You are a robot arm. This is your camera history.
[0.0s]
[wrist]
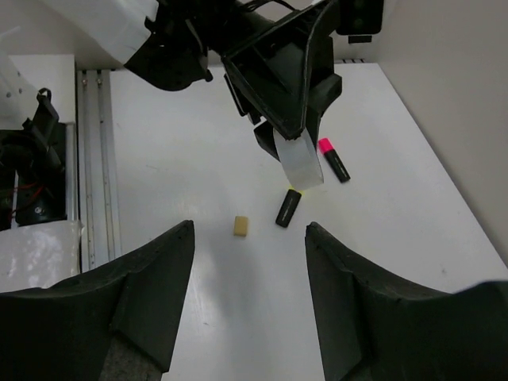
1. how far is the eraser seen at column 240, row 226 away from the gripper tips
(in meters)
0.392 meters.
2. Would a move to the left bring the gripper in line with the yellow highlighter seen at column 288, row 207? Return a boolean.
False
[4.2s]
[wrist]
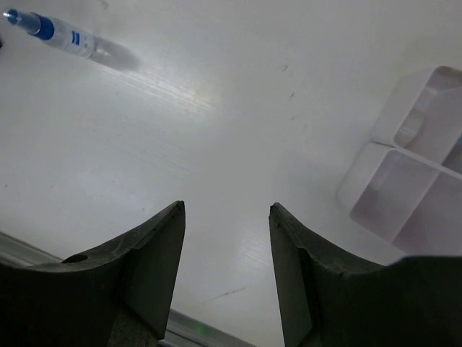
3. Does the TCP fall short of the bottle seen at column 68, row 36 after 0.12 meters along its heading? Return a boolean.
True
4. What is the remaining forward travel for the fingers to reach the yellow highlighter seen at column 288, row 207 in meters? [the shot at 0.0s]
0.259 meters.
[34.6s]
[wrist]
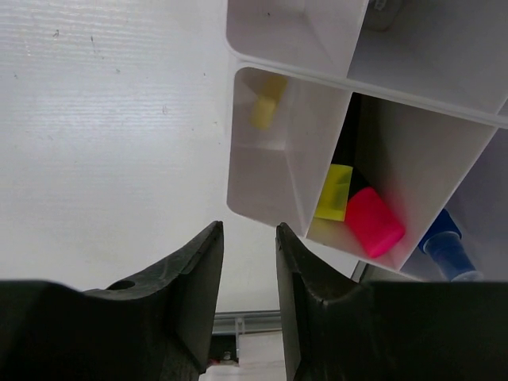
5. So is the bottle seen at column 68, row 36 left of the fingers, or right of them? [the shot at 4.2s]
Left.
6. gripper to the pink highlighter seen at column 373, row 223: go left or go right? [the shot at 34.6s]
Right.
